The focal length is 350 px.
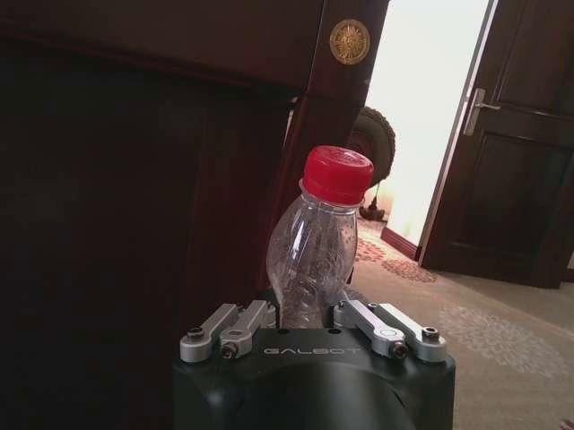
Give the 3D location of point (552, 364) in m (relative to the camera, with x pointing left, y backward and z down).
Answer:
(-0.968, -1.250, 0.532)

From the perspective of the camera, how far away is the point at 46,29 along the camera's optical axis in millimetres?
318

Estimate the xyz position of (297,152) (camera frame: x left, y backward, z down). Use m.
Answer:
(-0.017, -0.423, -0.077)

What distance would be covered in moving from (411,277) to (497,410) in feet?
3.01

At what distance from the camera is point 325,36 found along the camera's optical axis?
359 millimetres

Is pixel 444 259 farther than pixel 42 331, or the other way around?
pixel 444 259

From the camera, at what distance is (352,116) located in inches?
15.84

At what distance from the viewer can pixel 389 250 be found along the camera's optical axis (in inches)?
88.80

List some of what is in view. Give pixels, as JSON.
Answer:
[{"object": "clear plastic bottle", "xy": [314, 246]}]

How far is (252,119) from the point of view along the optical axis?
2.553 feet

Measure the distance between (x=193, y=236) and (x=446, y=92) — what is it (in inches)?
73.14

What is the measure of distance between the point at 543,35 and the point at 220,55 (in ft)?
6.86

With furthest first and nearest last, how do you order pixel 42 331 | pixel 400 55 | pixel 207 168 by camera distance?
1. pixel 400 55
2. pixel 207 168
3. pixel 42 331

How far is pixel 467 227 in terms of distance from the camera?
197.1 cm

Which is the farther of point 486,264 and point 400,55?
point 400,55

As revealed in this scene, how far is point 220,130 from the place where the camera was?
0.77 meters

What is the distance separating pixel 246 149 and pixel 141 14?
0.48 m

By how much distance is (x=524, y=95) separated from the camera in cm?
180.8
